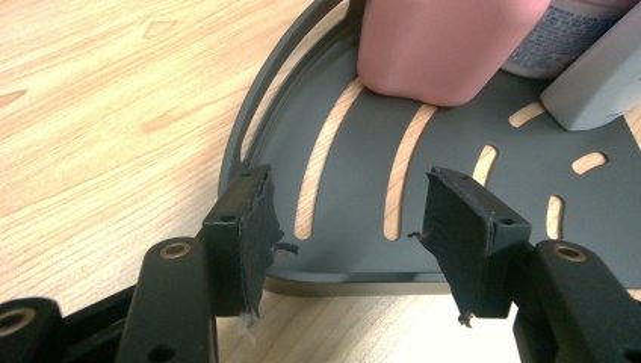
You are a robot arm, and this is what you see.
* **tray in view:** yes
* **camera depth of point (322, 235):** 146 millimeters
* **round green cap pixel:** not in view
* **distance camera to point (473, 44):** 138 millimeters
